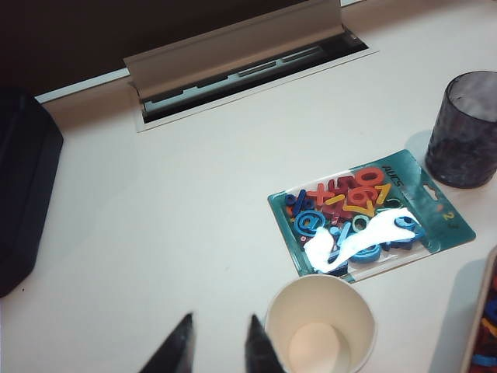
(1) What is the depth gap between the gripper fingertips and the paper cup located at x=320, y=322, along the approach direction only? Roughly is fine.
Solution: Along where the gripper points, the separation between its tips and the paper cup located at x=320, y=322 is 0.15 m.
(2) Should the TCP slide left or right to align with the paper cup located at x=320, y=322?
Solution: Horizontally, the paper cup located at x=320, y=322 is offset from the gripper to the right.
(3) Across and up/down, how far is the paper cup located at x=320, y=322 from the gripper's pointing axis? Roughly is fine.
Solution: The in-plane displacement from the gripper axis to the paper cup located at x=320, y=322 amounts to 0.07 m right and 0.18 m down.
